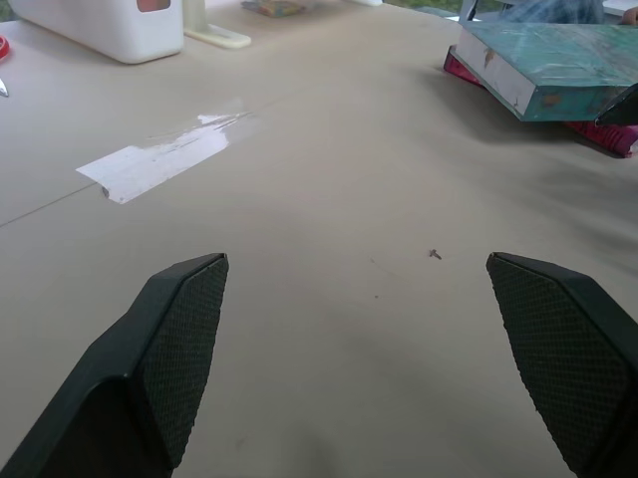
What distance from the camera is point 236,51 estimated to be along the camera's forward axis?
1.446 feet

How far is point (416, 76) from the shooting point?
0.42 meters

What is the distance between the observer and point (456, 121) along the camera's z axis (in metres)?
0.34

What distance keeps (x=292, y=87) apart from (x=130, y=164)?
183 mm

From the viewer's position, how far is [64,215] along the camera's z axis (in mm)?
211

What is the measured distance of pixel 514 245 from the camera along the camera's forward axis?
223mm

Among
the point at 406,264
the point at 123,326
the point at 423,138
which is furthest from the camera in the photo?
the point at 423,138

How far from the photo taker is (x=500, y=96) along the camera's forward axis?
345 millimetres

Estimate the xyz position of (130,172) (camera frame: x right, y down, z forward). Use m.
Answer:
(-0.119, -0.043, 0.246)

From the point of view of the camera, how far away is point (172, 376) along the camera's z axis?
6.8 centimetres

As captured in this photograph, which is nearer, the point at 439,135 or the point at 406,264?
the point at 406,264

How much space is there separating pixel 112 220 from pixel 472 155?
25.0 centimetres

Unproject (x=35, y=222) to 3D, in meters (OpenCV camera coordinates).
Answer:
(-0.151, -0.010, 0.206)

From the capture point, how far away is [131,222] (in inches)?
8.30

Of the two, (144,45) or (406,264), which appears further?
(144,45)

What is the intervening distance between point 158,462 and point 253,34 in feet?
1.72

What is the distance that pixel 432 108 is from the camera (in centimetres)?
35.8

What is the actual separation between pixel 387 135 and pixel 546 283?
253 mm

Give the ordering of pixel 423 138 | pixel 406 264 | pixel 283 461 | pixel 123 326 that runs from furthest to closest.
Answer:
1. pixel 423 138
2. pixel 406 264
3. pixel 283 461
4. pixel 123 326

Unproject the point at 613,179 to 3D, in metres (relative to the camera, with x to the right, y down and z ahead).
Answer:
(0.224, -0.046, 0.295)

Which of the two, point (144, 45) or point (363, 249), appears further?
point (144, 45)

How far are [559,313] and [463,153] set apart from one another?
24.7 cm
